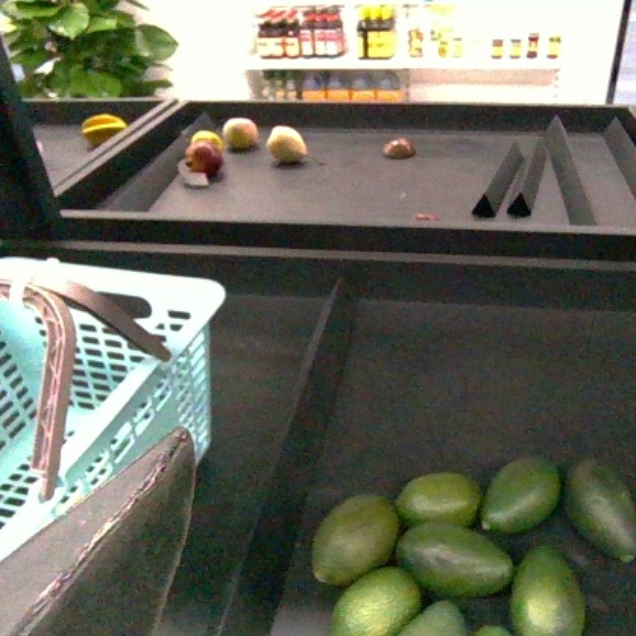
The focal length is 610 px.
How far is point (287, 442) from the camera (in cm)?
59.5
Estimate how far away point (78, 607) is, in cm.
6.8
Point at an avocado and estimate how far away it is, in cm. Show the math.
Location: (450, 560)
Edge pixels: (399, 542), (507, 583)
Apparent span = √((507 - 399)² + (583 - 542)²) = 116 px
True span ≈ 9.6 cm
Depth = focal length × true span / apparent span = 610 × 9.6 / 116 = 50.5 cm
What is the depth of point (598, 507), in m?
0.541
